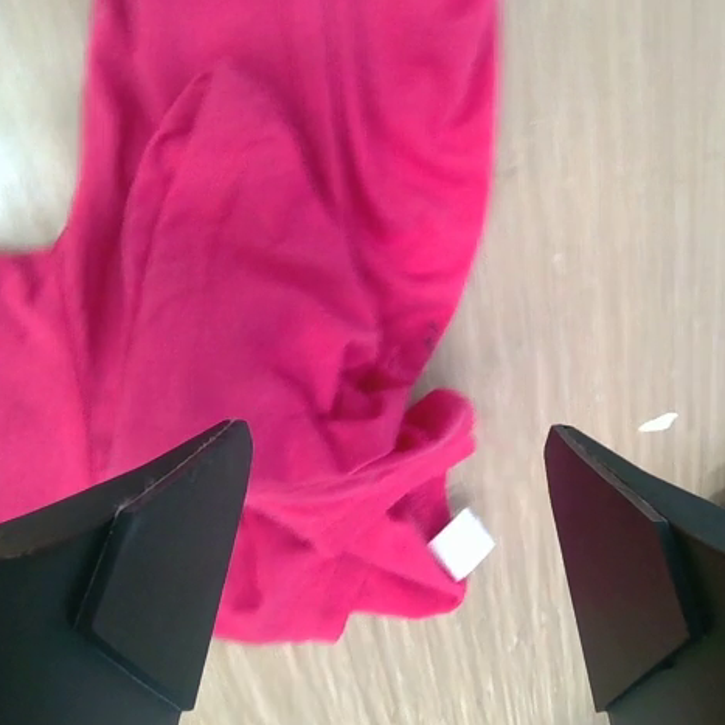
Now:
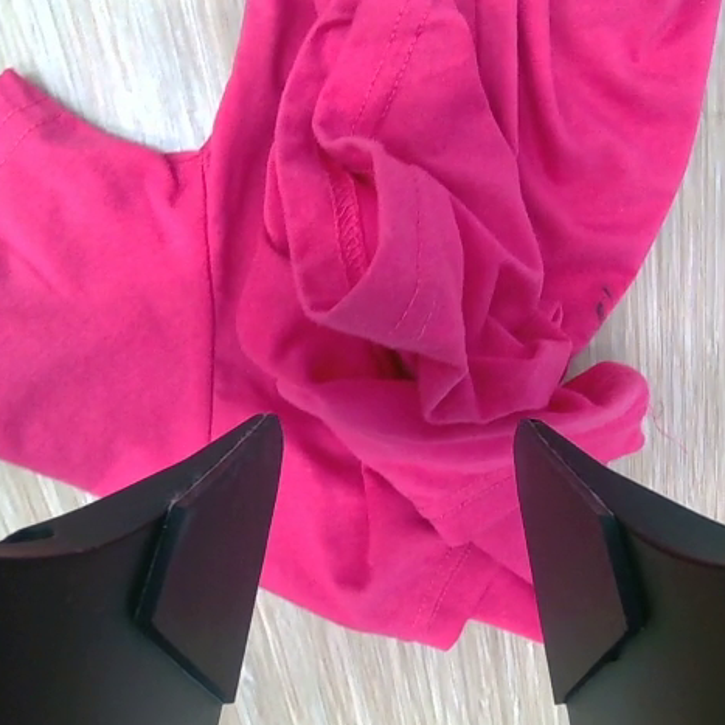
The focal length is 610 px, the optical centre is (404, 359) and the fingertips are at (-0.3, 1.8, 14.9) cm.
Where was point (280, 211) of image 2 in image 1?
[139, 301]
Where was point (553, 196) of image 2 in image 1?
[380, 257]
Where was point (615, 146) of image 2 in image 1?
[426, 210]
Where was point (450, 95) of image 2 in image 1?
[286, 194]
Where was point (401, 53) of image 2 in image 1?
[238, 162]
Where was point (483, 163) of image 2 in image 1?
[319, 246]
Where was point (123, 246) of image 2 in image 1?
out of view
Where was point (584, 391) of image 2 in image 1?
[422, 425]
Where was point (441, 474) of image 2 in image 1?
[314, 503]
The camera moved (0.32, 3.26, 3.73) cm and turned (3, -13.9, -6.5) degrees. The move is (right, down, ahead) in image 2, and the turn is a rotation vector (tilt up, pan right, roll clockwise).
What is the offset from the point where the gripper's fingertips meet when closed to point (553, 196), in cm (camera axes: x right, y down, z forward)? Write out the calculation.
Match in image 1: (380, 257)
Lens distortion: small
Without the rotation = (380, 257) rotated by (-3, 13.9, 6.5) degrees = (539, 294)
Parallax in y = 294 - 196 = 98 px
Pixels from centre = 294 - 359 = -65 px
Depth = (focal length * move down - pixels from centre * move ahead) / parallax = (610 * 3.26 - (-65) * 3.73) / 98 = (1988.6 - (-242.45)) / 98 = 2231.05 / 98 = 22.8 cm
Right of the camera = (x - centre x) * depth / focal length = (553 - 404) * 22.8 / 610 = 5.6 cm
Down from the camera = (y - centre y) * depth / focal length = (196 - 359) * 22.8 / 610 = -6.1 cm
Offset = (right, down, depth) - fingertips = (5.6, -6.1, 22.8) - (-0.3, 1.8, 14.9) = (5.9, -7.9, 7.9) cm
Is that point where the fingertips would close? no
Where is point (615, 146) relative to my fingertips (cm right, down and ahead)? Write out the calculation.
Match in image 1: (426, 210)
Lens distortion: small
Without the rotation = (426, 210) rotated by (-3, 13.9, 6.5) degrees = (593, 250)
Parallax in y = 250 - 146 = 104 px
Pixels from centre = 250 - 359 = -109 px
Depth = (focal length * move down - pixels from centre * move ahead) / parallax = (610 * 3.26 - (-109) * 3.73) / 104 = (1988.6 - (-406.57)) / 104 = 2395.17 / 104 = 23.0 cm
Right of the camera = (x - centre x) * depth / focal length = (615 - 404) * 23.0 / 610 = 8.0 cm
Down from the camera = (y - centre y) * depth / focal length = (146 - 359) * 23.0 / 610 = -8.0 cm
Offset = (right, down, depth) - fingertips = (8.0, -8.0, 23.0) - (-0.3, 1.8, 14.9) = (8.3, -9.8, 8.1) cm
Is that point where the fingertips would close? no
